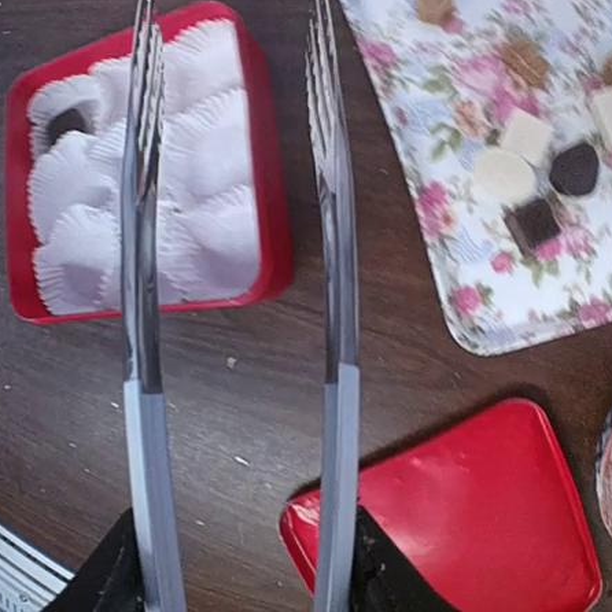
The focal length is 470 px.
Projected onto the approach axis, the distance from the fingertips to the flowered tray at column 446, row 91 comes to 21.4cm.
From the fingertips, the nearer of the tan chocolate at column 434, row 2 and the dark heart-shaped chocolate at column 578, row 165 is the dark heart-shaped chocolate.
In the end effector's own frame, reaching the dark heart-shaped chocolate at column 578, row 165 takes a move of 18.9cm right, 6.2cm up and 15.5cm forward.
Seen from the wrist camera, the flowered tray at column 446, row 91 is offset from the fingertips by 12.5cm right.
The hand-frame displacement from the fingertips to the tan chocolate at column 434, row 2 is 11.9cm right, 15.0cm up and 22.4cm forward.
